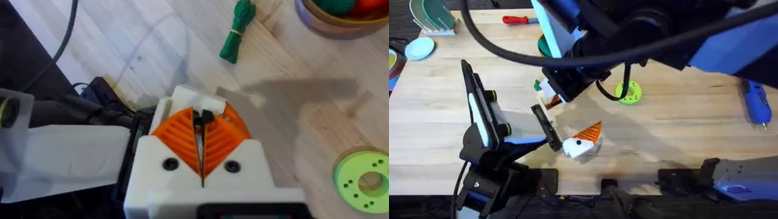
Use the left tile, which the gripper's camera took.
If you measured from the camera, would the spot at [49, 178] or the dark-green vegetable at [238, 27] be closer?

The spot at [49, 178]

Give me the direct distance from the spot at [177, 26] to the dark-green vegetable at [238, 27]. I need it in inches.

Around 4.5 in

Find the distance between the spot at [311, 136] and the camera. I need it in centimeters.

Around 35.2 cm

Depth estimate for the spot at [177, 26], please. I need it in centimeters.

Around 40.1 cm

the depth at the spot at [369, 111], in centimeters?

Around 32.7 cm

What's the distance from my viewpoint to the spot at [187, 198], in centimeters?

Around 10.9 cm

